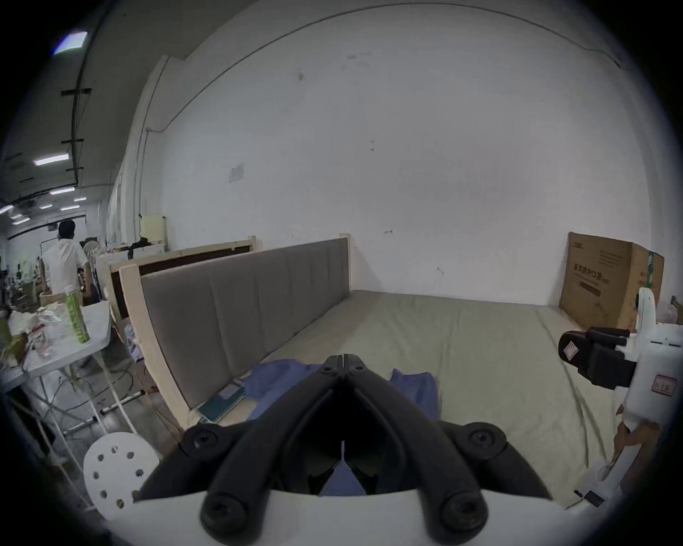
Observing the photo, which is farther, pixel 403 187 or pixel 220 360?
pixel 403 187

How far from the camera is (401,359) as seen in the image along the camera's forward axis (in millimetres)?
597

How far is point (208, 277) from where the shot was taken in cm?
41.8

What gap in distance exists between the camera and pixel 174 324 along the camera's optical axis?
329 millimetres

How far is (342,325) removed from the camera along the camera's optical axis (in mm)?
846

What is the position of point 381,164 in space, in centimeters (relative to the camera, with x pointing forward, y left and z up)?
(112.0, -24.7, 68.2)

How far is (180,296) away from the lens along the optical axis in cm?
34.6

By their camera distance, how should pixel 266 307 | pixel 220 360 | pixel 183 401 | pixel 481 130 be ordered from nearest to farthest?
pixel 183 401 → pixel 220 360 → pixel 266 307 → pixel 481 130

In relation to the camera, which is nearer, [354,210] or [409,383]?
[409,383]

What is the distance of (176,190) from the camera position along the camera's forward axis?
208.4 cm

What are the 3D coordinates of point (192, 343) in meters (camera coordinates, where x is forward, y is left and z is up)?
(0.369, 0.346, -0.161)

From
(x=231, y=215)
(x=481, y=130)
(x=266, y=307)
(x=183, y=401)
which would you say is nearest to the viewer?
(x=183, y=401)

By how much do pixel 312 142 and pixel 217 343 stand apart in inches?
54.87

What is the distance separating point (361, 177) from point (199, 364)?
1250 millimetres

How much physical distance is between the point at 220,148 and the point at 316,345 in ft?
7.070

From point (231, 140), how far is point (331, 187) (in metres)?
1.294

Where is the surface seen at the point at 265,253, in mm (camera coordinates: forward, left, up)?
(612, 241, 66)

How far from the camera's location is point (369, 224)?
1.238 meters

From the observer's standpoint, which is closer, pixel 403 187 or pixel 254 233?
pixel 403 187

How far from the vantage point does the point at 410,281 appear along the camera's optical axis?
47.71 inches

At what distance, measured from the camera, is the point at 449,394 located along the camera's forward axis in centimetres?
42.3

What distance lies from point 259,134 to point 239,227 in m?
0.870

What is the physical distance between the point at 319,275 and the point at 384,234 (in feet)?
1.733
